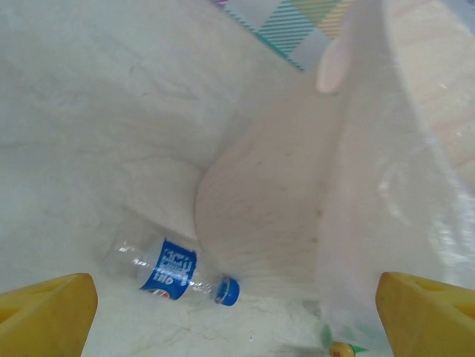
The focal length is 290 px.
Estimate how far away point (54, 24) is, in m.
0.381
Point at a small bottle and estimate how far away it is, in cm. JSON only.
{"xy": [154, 256], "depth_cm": 28.7}
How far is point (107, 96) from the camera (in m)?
0.385
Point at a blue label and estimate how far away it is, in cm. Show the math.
Location: (168, 282)
Edges: (160, 295), (183, 248)
Span in the image = √((183 − 160)² + (295 − 248)²) = 52 px
Physical span ≈ 5.2 cm
Depth = focal length × physical span ÷ span in the image = 290 × 5.2 ÷ 52 = 29.0 cm
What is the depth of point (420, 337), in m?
0.073
